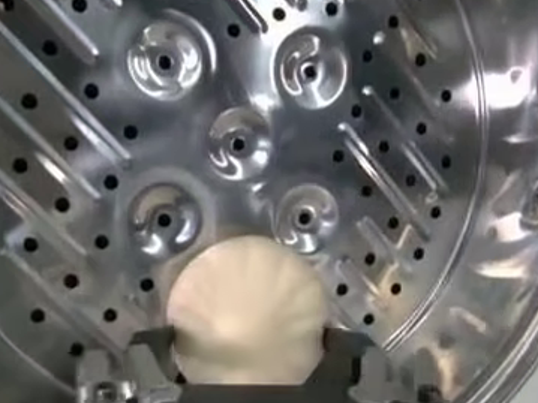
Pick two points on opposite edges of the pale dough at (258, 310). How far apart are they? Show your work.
True span ≈ 7.7 cm
Edges: (167, 310), (325, 310)
Span in the image = 325 - 167 = 158 px
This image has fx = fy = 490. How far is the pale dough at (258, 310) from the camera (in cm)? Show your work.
Depth = focal length · true span / span in the image = 490 · 7.7 / 158 = 23.9 cm
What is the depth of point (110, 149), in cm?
22.4
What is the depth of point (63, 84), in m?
0.215
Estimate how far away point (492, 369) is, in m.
0.210
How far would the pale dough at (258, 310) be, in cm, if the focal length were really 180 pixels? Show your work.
Depth = focal length · true span / span in the image = 180 · 7.7 / 158 = 8.8 cm
